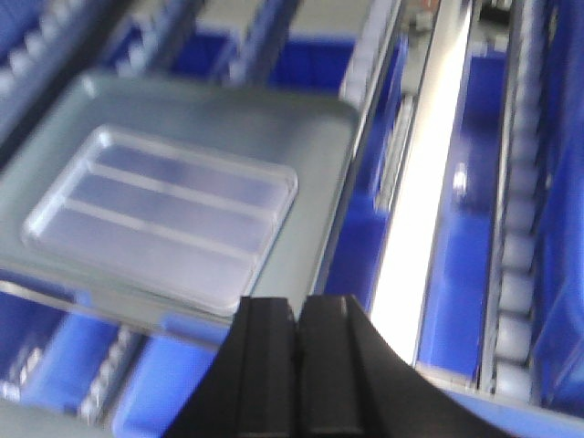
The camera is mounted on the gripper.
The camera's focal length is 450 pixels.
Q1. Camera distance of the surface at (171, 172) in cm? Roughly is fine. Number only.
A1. 43

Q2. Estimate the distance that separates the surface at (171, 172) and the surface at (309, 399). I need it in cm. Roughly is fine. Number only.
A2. 38

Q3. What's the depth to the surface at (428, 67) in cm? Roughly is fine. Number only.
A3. 45

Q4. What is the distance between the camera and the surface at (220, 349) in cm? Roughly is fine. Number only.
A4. 9

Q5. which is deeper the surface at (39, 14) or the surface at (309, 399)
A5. surface at (39, 14)

